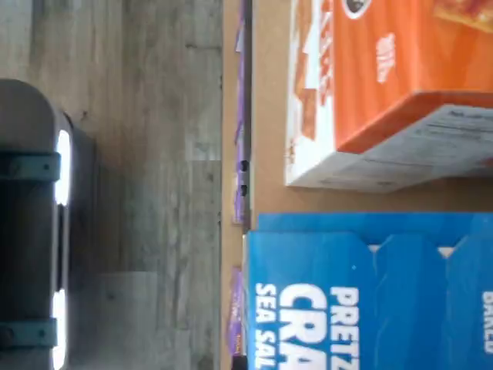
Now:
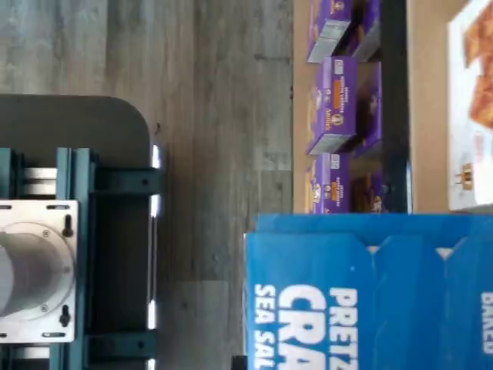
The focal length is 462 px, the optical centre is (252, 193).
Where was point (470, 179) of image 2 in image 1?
[294, 151]
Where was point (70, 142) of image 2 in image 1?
out of view
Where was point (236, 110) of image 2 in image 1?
[167, 98]
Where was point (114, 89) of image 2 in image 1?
[38, 75]
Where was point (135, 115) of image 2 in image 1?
[40, 98]
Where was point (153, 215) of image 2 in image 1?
[61, 203]
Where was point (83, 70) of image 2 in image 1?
[6, 56]
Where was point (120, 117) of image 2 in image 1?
[23, 100]
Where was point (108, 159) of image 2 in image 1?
[10, 144]
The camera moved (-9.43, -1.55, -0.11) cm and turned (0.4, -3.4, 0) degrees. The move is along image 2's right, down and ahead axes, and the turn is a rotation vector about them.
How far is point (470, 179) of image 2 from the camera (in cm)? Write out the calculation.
Match in image 1: (294, 151)
Lens distortion: small
Without the rotation = (294, 151) rotated by (-0.4, 3.4, 0) degrees = (322, 154)
Parallax in x = 322 − 470 = -148 px
Pixels from centre = 322 − 252 = 70 px
Depth = (focal length × move right − pixels from centre × move ahead) ÷ parallax = (462 × (-9.43) − 70 × (-0.11)) ÷ (-148) = (-4356.66 − (-7.7)) ÷ (-148) = -4348.96 ÷ (-148) = 29.4 cm
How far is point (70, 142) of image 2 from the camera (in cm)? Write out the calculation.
Match in image 1: out of view, so can't triangulate
Estimated depth ≈ 70.2 cm
